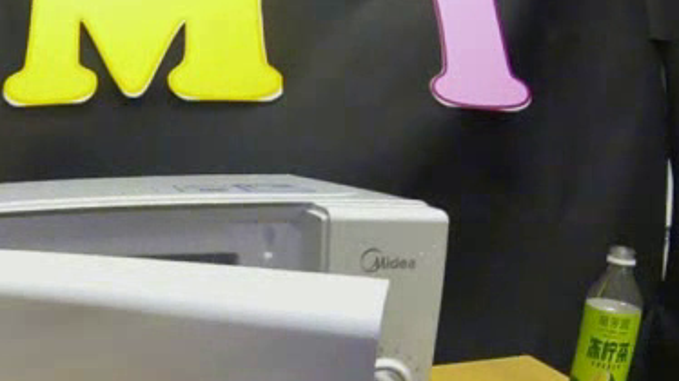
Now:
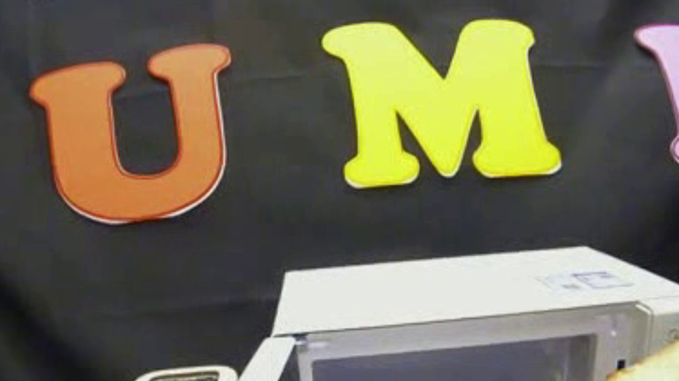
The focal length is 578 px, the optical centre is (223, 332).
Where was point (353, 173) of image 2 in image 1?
[14, 88]
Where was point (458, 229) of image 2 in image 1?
[139, 158]
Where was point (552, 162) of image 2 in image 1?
[271, 88]
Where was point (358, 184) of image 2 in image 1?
[19, 101]
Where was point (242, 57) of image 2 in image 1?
out of view
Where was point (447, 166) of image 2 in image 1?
[133, 84]
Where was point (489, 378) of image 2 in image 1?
hidden
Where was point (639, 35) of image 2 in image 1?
out of view
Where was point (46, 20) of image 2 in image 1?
out of view
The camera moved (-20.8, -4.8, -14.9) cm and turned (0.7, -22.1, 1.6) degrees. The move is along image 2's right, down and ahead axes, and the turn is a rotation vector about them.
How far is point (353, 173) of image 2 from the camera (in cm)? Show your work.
In image 1: (14, 88)
Lens distortion: too large to triangulate
Estimated depth ~ 81.3 cm
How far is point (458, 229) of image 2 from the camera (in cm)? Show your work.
In image 1: (139, 158)
Lens distortion: too large to triangulate
Estimated depth ~ 81.8 cm
